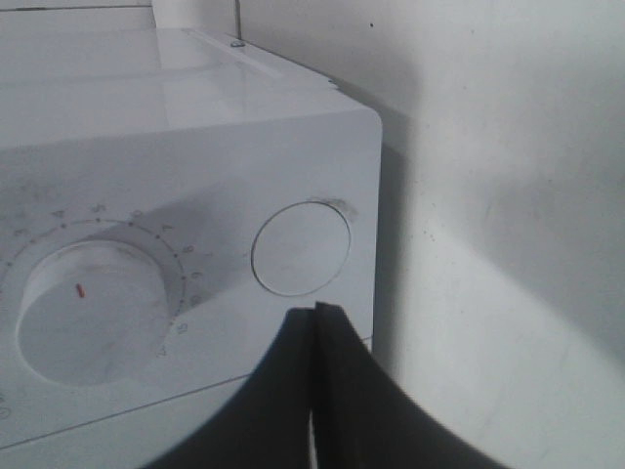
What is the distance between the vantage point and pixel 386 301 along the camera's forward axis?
212mm

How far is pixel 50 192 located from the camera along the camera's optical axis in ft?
0.416

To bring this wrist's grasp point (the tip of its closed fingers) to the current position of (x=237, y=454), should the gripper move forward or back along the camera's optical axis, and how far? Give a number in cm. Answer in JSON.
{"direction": "back", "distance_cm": 5.9}

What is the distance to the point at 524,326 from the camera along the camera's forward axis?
0.451 ft

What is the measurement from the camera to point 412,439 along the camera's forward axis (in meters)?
0.066

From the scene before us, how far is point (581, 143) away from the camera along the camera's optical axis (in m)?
0.111

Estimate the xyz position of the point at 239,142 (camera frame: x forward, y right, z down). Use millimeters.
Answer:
(142, -21, -21)

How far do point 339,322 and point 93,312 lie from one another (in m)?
0.066

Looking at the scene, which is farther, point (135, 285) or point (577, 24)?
point (135, 285)

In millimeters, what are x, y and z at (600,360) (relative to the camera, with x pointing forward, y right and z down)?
(116, 68, 34)

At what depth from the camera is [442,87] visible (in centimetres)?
15.4

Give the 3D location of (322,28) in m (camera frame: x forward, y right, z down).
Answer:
(0.229, 0.005, -0.087)

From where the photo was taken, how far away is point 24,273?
0.432ft

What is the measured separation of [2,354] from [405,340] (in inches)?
5.58

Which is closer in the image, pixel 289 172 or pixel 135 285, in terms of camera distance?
pixel 135 285

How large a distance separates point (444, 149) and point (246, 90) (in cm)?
7.3

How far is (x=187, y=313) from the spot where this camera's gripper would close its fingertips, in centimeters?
5.4

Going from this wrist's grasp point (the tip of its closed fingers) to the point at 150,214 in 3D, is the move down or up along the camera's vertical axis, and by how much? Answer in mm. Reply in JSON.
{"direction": "up", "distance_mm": 32}

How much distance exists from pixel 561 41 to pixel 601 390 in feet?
0.271

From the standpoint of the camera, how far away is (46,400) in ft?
0.493

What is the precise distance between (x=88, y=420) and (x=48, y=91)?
11.3cm

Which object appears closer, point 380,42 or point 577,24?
point 577,24

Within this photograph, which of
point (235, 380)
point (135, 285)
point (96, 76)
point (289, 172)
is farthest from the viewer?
point (96, 76)

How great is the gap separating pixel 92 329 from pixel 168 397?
0.170 feet

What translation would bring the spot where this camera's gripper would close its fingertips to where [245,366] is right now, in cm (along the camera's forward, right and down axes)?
(5.5, -2.4, 2.3)

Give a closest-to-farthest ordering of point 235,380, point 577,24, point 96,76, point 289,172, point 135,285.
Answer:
1. point 577,24
2. point 135,285
3. point 289,172
4. point 235,380
5. point 96,76

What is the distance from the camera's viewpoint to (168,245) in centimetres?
14.4
